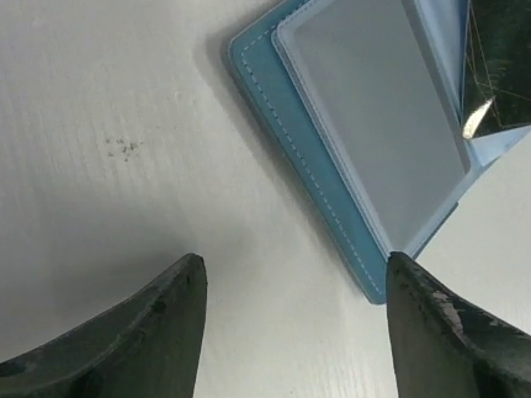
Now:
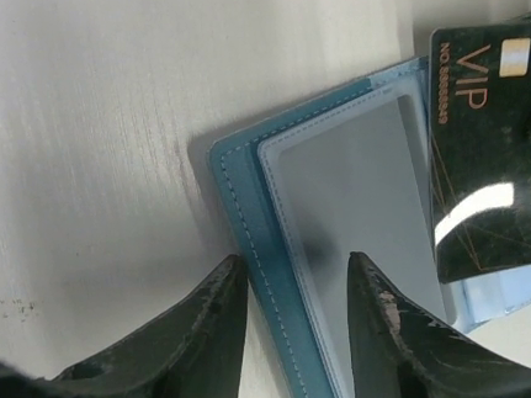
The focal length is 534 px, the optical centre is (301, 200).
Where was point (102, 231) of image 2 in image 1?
[184, 76]
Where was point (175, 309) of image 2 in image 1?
on the gripper
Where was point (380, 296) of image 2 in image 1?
on the gripper
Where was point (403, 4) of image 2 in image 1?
out of view
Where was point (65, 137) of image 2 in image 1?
out of view
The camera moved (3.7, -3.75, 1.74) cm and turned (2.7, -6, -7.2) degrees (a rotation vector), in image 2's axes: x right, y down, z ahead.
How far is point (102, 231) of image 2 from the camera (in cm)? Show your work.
In image 1: (184, 76)
Lens distortion: small
With the camera's turn undone = (184, 76) rotated by (-2.7, 6, 7.2) degrees = (257, 94)
Shift in x = 257 − 102 = 155 px
Pixels from centre = 257 − 301 = -44 px
Depth = (focal length × move right − pixels from centre × move ahead) / shift = (534 × 3.7 − (-44) × 1.74) / 155 = (1975.8 − (-76.56)) / 155 = 2052.36 / 155 = 13.2 cm
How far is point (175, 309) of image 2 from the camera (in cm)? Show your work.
In image 1: it moves with the camera, so can't triangulate
Depth ≈ 10.2 cm
